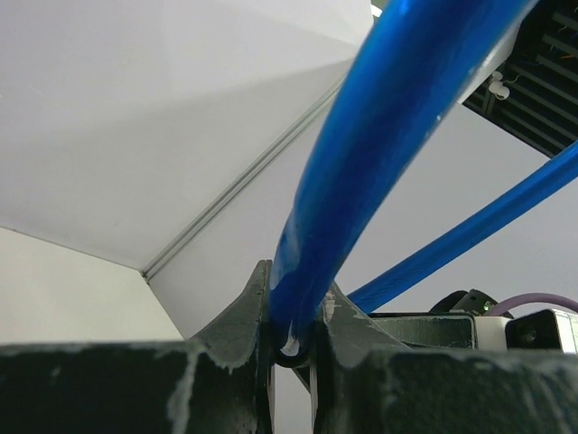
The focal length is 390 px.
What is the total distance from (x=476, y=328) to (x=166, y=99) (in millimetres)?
739

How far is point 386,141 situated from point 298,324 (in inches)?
2.17

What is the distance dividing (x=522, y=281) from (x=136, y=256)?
0.94 m

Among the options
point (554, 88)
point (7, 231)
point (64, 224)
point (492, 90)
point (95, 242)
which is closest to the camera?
point (7, 231)

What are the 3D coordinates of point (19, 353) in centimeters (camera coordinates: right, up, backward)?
(-2.4, -1.2, -3.5)

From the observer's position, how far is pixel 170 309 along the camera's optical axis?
106.9 centimetres

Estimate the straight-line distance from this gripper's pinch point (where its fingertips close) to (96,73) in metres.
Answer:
0.68

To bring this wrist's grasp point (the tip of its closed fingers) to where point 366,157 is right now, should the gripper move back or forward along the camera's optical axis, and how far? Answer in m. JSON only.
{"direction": "back", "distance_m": 0.086}

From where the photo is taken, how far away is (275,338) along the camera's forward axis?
10.4 cm

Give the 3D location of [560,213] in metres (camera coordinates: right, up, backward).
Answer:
(0.607, 0.007, -0.849)

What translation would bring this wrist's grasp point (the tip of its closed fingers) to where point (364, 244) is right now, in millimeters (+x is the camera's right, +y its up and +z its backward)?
(184, -49, -811)

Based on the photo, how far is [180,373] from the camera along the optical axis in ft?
0.11

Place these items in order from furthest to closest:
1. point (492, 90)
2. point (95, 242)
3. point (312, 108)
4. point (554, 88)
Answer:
point (492, 90) > point (554, 88) > point (312, 108) > point (95, 242)

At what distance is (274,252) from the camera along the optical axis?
3.381ft

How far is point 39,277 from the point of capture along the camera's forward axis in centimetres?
68.3

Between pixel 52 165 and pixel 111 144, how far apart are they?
0.11m

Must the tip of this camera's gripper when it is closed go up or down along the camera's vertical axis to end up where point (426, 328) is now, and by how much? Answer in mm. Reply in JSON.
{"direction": "down", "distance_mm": 50}

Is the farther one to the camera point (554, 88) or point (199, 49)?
point (554, 88)

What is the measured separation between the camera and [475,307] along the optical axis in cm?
32.0

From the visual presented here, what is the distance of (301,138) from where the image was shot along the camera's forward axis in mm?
1140

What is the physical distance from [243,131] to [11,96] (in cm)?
50.9

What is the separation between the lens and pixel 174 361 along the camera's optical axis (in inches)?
1.36

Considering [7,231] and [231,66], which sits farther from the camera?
[231,66]

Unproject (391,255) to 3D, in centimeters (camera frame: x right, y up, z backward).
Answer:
(24.7, -9.3, -93.3)

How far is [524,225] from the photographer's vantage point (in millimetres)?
864

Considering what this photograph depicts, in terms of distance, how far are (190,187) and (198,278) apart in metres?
0.25

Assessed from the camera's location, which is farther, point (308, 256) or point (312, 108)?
point (312, 108)
